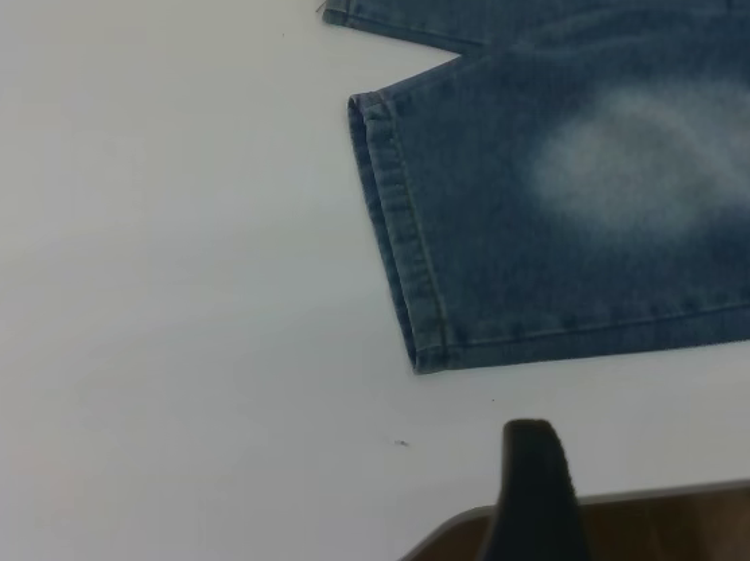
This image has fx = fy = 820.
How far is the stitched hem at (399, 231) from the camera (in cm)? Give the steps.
True span ≈ 2.3 cm
Endpoints: (376, 238), (418, 227)
Span in the image = √((418 − 376)² + (238 − 227)²) = 43 px
Depth = focal length × true span ÷ span in the image = 820 × 2.3 ÷ 43 = 43.9 cm
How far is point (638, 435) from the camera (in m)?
0.386
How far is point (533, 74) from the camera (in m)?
0.469
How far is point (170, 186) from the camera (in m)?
0.461
